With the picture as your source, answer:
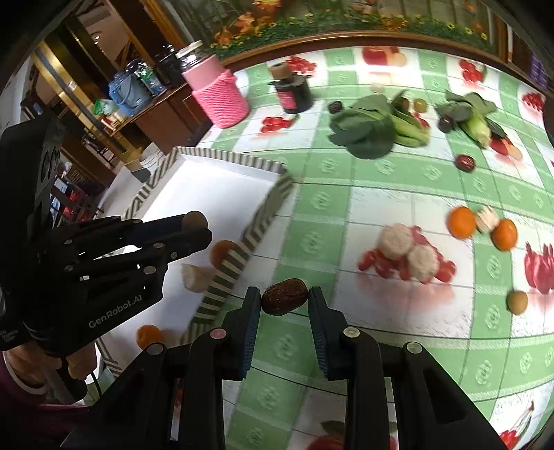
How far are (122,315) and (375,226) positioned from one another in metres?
0.206

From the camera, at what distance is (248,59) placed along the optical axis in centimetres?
84.6

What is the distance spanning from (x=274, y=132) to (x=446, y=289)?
1.029ft

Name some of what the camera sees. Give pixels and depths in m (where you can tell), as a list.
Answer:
- small tan fruit (517, 302)
- pink knitted jar (215, 93): 0.292 m
- dark red date (284, 298): 0.119 m
- dark jar (293, 92): 0.279 m

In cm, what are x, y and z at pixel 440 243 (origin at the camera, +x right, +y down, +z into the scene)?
(14.8, 0.4, 16.1)

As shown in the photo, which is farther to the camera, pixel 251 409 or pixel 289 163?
pixel 289 163

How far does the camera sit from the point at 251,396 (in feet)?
0.506

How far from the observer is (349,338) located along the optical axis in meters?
0.071

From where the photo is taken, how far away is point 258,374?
16.3 centimetres

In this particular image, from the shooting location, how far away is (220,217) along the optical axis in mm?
253

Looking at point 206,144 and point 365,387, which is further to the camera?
point 206,144

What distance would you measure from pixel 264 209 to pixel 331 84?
32.4 centimetres

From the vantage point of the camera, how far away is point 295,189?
0.791 feet

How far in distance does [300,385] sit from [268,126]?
1.174 feet

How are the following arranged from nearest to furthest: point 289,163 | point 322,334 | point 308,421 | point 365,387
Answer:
point 365,387, point 322,334, point 308,421, point 289,163

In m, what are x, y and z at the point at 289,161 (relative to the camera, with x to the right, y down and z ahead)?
(0.009, -0.100, 0.265)

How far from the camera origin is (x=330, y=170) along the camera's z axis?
23.8 centimetres

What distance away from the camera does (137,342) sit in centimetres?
17.9
